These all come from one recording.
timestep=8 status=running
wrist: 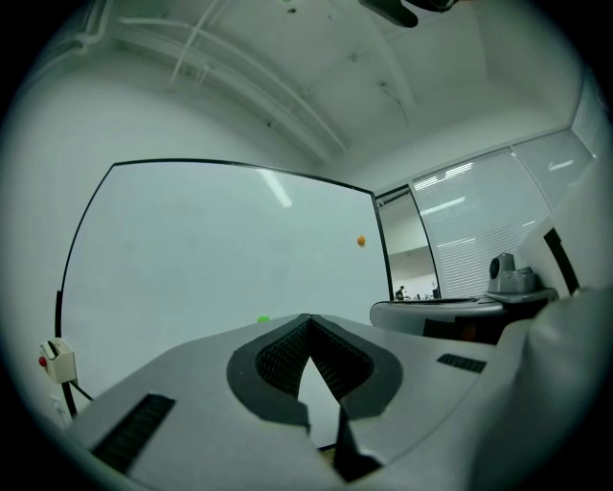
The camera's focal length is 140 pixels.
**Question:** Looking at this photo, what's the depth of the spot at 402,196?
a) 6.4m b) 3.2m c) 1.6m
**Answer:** c) 1.6m

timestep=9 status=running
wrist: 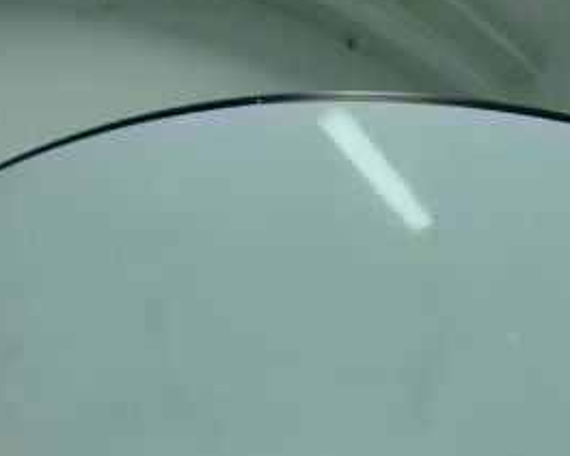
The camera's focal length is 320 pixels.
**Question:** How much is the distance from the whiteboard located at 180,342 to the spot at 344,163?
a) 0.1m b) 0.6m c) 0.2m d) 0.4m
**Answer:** c) 0.2m

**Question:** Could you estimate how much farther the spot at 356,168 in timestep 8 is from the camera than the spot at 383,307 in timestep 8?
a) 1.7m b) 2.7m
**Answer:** a) 1.7m

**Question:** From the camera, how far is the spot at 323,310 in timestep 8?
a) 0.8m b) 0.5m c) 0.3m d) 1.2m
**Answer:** c) 0.3m

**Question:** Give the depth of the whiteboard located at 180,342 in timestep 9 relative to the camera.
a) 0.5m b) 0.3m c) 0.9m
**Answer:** b) 0.3m

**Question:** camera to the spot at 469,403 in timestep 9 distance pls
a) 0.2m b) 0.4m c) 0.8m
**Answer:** a) 0.2m

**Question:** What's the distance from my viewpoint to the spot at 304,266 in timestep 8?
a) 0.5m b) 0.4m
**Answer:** b) 0.4m

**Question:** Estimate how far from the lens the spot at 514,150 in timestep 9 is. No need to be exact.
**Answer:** 0.3m

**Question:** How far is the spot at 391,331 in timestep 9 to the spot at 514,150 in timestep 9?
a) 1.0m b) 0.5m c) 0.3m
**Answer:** c) 0.3m

